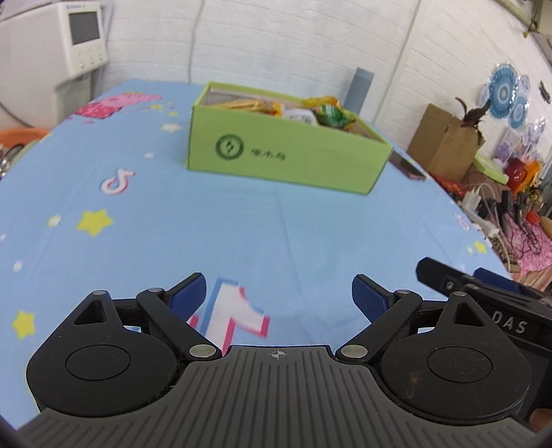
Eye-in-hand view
Quick one: depth of the spot at pixel 125,140, in millimetres? Digits only.
345

which of the spot at pixel 244,207 and the spot at pixel 97,84 does the camera see from farther away
spot at pixel 97,84

What's the range from the camera to the spot at pixel 387,286, in millimetres? Digits only.
257

Which is nearer to us in this shot, the spot at pixel 472,120 or the spot at pixel 310,327?
spot at pixel 310,327

Depth reading at the spot at pixel 77,278, in millimetres? Digits only.
163

